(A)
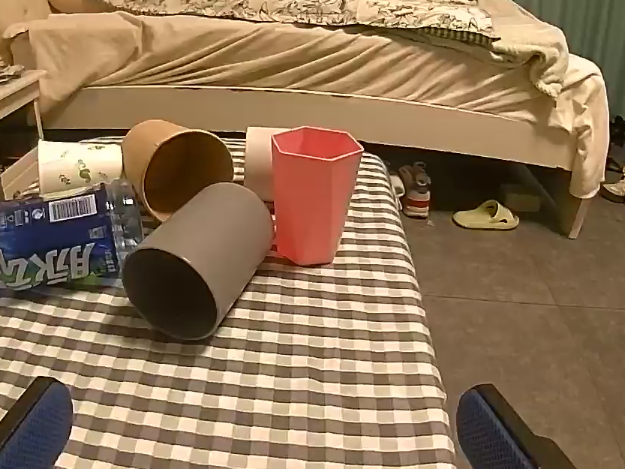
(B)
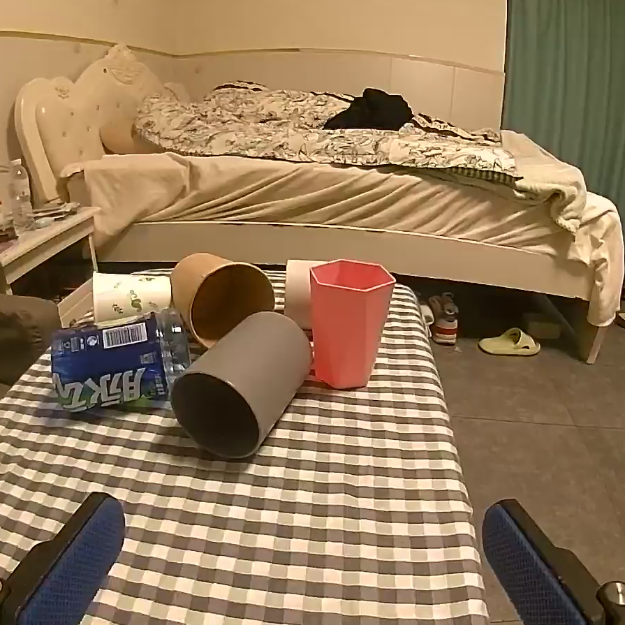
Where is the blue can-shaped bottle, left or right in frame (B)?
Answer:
Left
